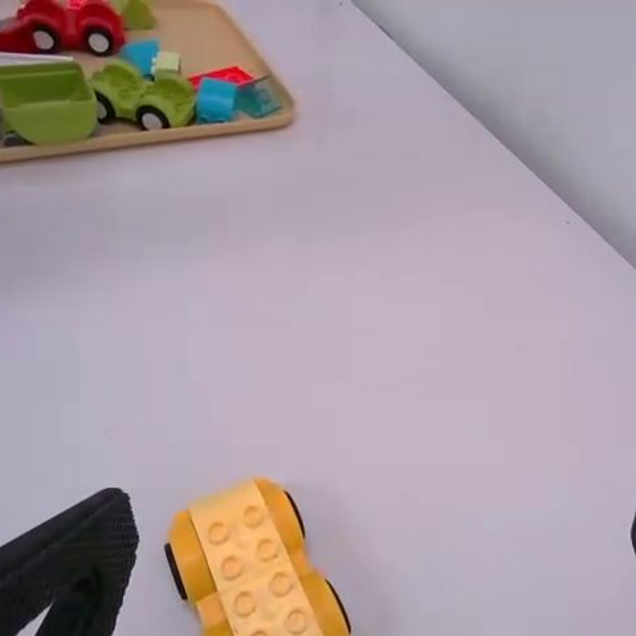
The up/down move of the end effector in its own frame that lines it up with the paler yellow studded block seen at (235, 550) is 11.3cm down.
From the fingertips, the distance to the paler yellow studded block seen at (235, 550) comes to 15.6cm.
